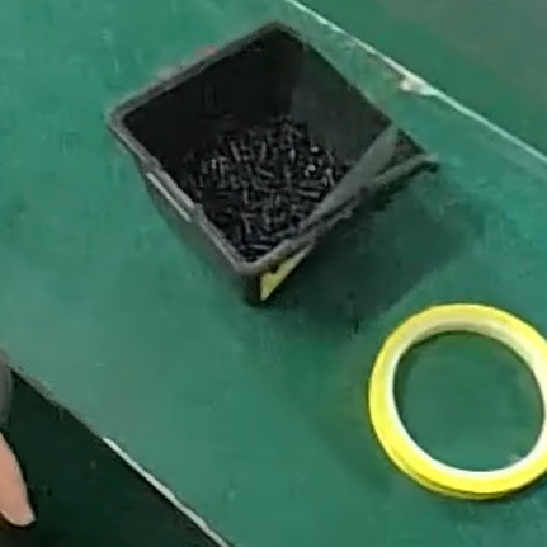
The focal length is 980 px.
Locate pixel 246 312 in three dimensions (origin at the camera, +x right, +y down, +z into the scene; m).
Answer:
(-0.014, 0.020, 0.505)

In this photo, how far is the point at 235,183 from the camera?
1.754 feet

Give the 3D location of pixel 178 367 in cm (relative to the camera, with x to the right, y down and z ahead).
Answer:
(-4.8, 4.7, 48.7)

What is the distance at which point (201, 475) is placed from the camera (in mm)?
456

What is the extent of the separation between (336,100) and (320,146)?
0.026 meters

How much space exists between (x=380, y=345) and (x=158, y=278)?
11.9 centimetres

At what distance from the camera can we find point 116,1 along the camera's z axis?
2.017 ft

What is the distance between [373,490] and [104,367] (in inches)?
5.64

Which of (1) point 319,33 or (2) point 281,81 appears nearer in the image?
(2) point 281,81

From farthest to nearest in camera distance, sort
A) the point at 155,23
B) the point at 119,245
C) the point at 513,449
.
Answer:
the point at 155,23 > the point at 119,245 > the point at 513,449

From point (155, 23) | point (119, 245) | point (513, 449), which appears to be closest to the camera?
point (513, 449)

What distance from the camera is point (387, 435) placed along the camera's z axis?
1.543ft

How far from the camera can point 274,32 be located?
524 millimetres

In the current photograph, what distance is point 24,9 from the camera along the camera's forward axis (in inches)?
23.68

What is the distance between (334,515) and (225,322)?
0.112 meters

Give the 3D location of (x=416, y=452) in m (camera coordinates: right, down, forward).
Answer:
(0.066, 0.084, 0.466)

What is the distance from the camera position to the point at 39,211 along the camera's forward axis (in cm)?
52.7

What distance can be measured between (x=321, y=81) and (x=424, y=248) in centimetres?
10.4

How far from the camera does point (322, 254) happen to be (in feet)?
1.687

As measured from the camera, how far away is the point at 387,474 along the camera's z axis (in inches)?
18.26

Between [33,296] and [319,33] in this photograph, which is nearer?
[33,296]

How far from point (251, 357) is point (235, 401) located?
2.6cm

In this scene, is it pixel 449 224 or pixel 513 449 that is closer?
pixel 513 449
